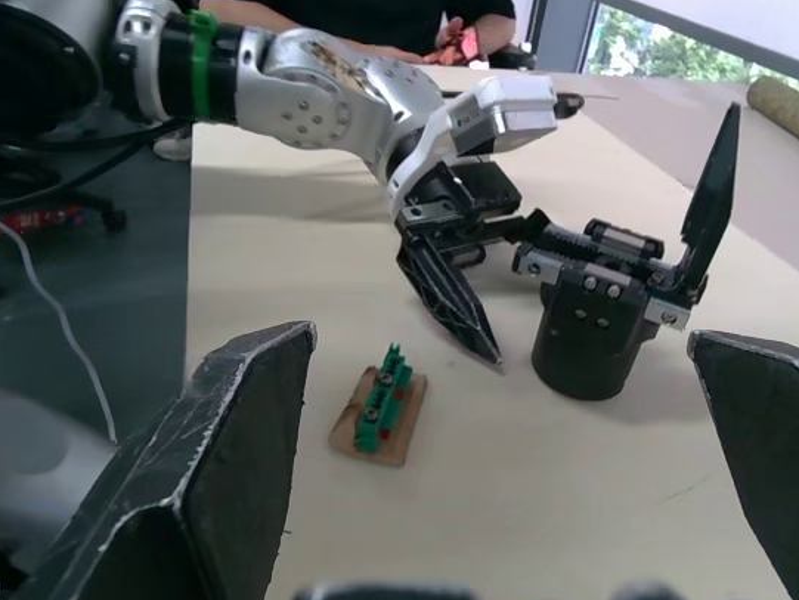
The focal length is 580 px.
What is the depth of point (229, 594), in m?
0.064
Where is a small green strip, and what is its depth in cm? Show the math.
Pixel: (206, 25)
Edges: (203, 12), (203, 120)
Span in pixels = 120 - 12 = 108 px
Actual span ≈ 5.6 cm
Depth = focal length * actual span / span in pixels = 580 * 5.6 / 108 = 30.1 cm
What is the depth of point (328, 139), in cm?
33.0
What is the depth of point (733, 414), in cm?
9.1
